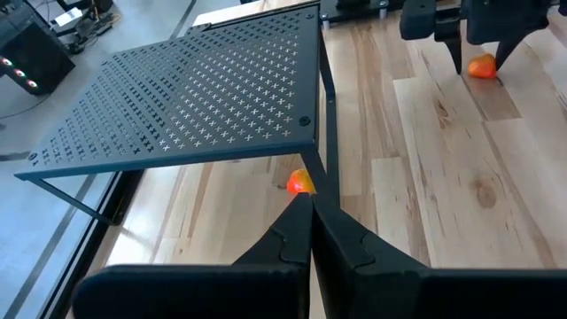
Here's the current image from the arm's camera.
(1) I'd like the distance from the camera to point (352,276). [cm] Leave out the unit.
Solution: 6.1
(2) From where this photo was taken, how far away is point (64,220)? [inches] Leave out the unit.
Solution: 67.0
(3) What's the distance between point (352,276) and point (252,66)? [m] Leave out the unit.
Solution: 0.278
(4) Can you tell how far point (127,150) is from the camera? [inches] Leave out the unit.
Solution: 10.7
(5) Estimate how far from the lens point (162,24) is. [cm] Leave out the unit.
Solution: 293.8
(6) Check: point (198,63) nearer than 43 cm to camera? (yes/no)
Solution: yes
